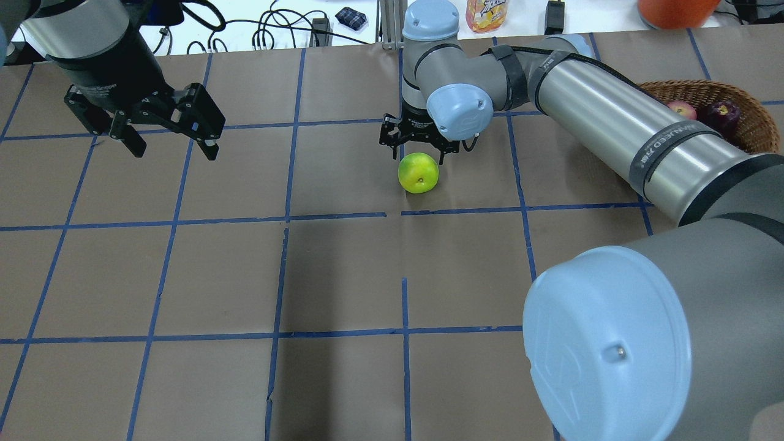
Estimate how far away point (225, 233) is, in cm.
88.7
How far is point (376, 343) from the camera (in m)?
0.777
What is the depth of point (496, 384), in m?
0.740
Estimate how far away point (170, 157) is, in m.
0.981
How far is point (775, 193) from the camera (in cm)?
28.4
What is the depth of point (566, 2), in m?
1.204
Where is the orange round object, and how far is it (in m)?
(668, 14), 1.097 m
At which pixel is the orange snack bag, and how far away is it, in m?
(482, 16), 1.142 m
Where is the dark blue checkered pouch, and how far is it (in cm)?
(352, 19), 120.7 cm
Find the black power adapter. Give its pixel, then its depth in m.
(554, 9), 1.177 m
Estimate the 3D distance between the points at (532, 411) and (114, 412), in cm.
72.4
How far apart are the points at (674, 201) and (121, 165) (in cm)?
106.6
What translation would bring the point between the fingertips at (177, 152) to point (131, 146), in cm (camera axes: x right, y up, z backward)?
-4.4, 0.3, 1.9
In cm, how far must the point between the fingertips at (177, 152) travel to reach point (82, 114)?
9.9
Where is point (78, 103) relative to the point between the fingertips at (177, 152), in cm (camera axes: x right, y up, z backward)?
-6.0, 3.7, 8.3
